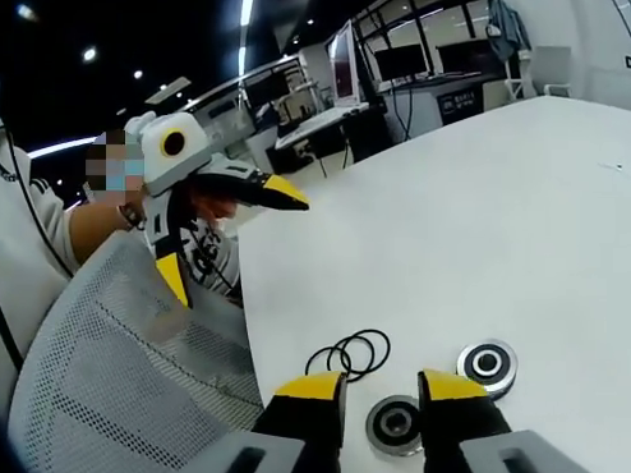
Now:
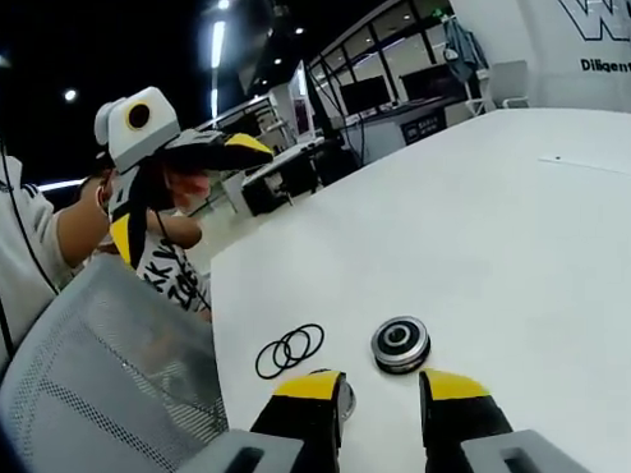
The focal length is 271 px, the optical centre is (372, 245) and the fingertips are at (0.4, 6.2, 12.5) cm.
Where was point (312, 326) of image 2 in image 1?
[372, 332]
